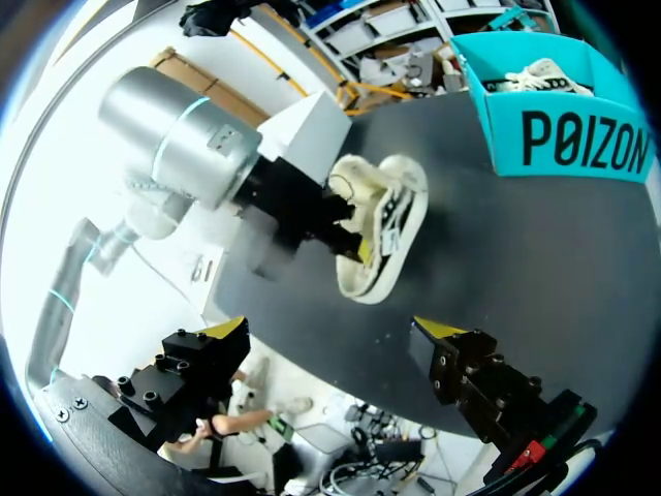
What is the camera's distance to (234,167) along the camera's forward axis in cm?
16.3

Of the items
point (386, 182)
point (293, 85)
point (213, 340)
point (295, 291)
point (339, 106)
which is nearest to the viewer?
point (213, 340)

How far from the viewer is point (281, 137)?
0.782 metres

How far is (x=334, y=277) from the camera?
1.308ft

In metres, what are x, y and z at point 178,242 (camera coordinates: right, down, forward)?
(-1.039, -0.021, 1.240)

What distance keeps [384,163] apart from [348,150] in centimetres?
21.3

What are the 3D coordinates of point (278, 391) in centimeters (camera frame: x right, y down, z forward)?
(-35.9, 101.2, 124.8)

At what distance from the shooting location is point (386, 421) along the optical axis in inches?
27.10

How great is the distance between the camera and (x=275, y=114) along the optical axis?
5.325ft

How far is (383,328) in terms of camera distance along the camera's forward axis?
300 millimetres

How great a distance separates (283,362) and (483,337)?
1519mm

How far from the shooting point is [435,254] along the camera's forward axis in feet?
0.971

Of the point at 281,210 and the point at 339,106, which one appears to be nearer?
the point at 281,210

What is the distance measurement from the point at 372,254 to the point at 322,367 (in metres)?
0.211

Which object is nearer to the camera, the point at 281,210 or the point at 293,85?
the point at 281,210

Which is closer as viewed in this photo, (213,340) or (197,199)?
(213,340)

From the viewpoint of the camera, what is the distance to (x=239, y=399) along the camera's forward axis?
4.719 ft

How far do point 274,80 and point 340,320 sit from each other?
2.118 m

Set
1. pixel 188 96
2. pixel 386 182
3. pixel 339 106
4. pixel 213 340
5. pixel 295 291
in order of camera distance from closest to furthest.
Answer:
pixel 213 340, pixel 188 96, pixel 386 182, pixel 295 291, pixel 339 106

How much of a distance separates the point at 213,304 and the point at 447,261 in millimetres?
1201

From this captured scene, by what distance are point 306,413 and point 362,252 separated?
1.285 metres

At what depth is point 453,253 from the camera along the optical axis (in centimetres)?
27.7

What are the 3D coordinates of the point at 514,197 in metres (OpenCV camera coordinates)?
(0.278, -0.071, 0.237)
